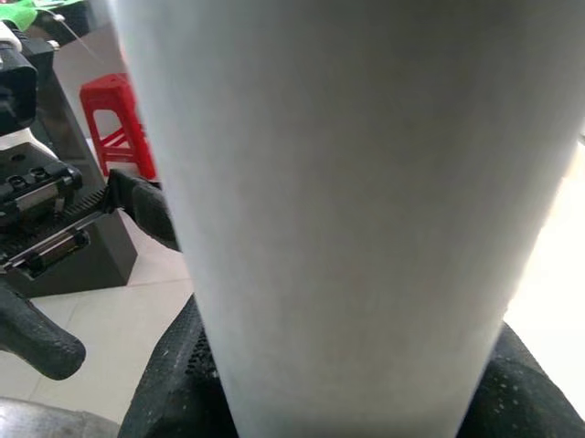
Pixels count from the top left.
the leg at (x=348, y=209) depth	4.3 cm
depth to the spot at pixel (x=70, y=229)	18.1 cm
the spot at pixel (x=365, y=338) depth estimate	5.3 cm
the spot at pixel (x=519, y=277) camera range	5.4 cm
